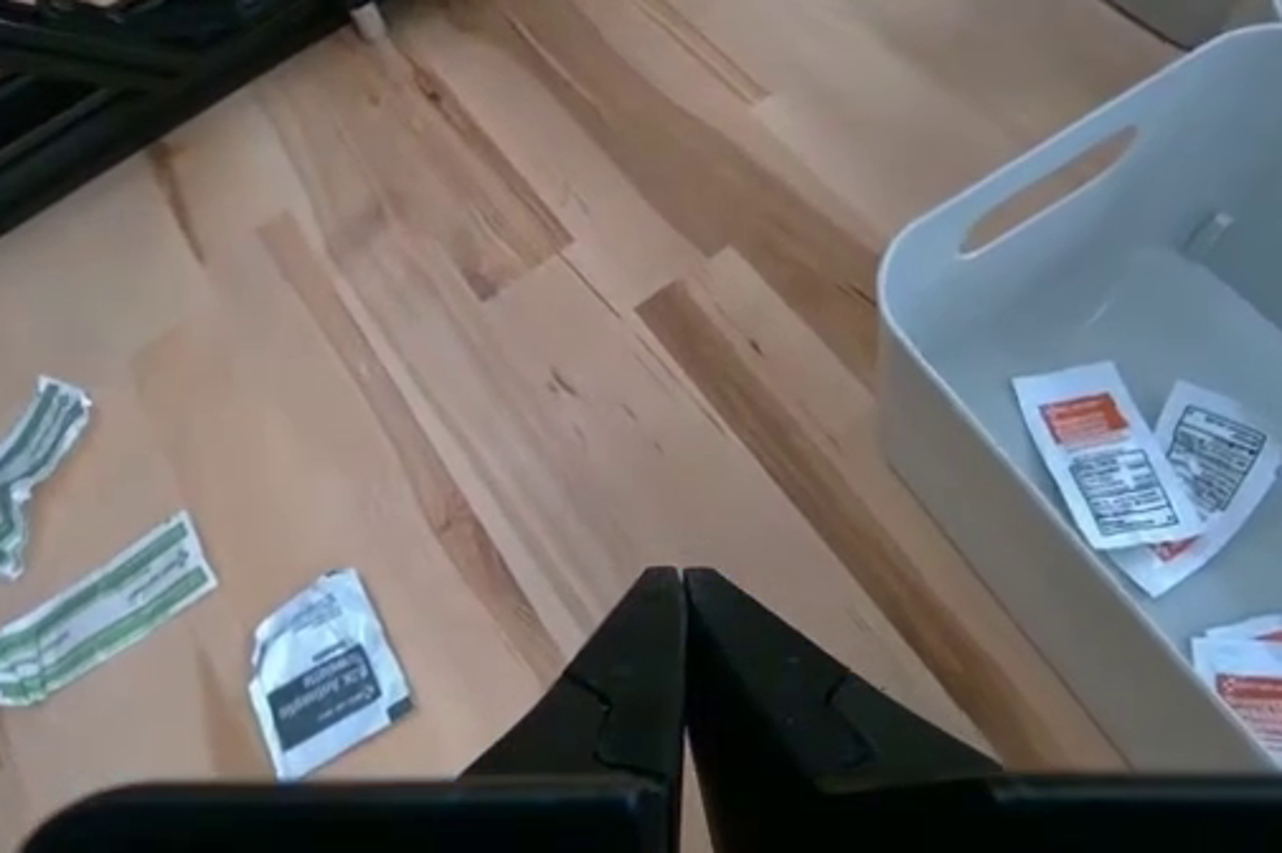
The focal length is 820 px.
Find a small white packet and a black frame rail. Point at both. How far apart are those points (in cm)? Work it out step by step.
Small white packet: at (1123, 491), depth: about 24.0 cm
Black frame rail: at (115, 72), depth: about 35.0 cm
Offset across the image: about 40.4 cm
Depth offset = 35.0 - 24.0 = 11.0 cm
Straight-line distance = sqrt(offset across the image^2 + depth offset^2) = sqrt(40.4^2 + 11.0^2) = 41.9 cm
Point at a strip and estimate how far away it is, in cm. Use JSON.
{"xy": [79, 630], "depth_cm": 29.1}
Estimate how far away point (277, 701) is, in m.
0.268
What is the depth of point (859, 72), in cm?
32.7
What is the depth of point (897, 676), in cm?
24.1
